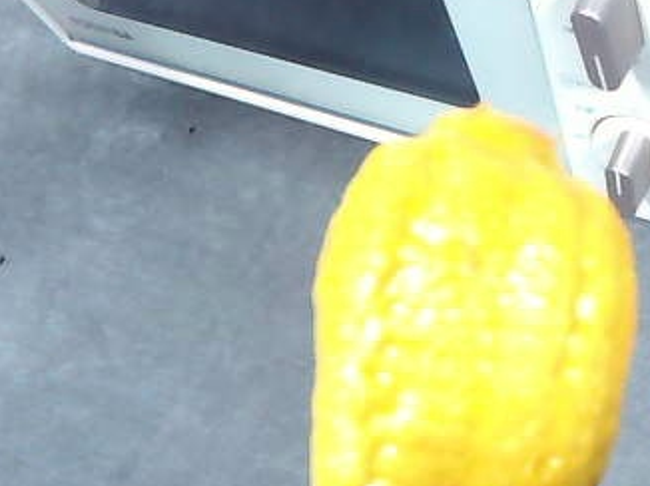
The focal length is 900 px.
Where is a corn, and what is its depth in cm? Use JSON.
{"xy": [465, 415], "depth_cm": 9.6}
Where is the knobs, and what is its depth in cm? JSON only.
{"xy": [609, 20], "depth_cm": 24.0}
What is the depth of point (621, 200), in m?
0.319
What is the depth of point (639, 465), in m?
0.359
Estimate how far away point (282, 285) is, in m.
0.435
